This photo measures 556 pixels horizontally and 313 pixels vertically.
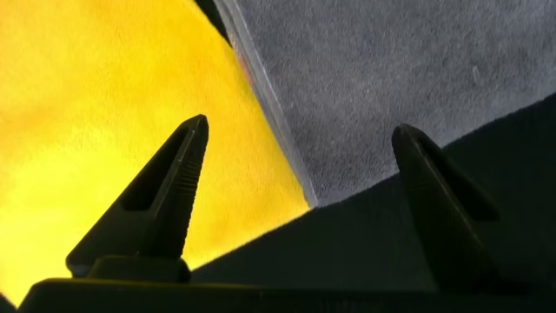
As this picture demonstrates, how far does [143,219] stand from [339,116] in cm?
12.5

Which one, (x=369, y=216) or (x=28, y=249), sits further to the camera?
(x=28, y=249)

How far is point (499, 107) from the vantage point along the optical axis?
0.533 ft

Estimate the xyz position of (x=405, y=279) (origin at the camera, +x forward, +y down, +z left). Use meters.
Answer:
(0.214, 0.095, -0.102)

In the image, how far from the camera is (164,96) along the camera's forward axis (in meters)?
0.182

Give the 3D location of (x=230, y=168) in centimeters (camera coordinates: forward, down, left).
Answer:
(19.3, 0.9, 2.9)

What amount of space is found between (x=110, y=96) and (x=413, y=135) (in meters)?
0.182

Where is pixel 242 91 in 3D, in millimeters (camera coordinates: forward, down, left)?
(179, -40, 19)

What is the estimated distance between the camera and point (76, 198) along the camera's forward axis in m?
0.209

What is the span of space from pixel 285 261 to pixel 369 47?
160mm

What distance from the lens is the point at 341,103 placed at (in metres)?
0.165

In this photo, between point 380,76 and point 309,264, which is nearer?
point 380,76

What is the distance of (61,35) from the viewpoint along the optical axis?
17.6 centimetres

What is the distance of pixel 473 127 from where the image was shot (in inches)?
6.60

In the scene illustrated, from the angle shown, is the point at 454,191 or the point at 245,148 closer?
the point at 454,191

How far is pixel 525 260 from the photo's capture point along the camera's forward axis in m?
0.068

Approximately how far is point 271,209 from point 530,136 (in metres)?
0.173

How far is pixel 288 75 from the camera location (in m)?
0.162

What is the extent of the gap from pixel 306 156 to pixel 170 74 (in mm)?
101

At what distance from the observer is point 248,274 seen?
0.726ft

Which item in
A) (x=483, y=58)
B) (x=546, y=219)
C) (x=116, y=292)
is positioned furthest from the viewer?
(x=546, y=219)

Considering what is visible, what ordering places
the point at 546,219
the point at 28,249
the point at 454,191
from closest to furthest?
the point at 454,191 → the point at 546,219 → the point at 28,249

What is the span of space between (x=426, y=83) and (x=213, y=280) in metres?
0.208
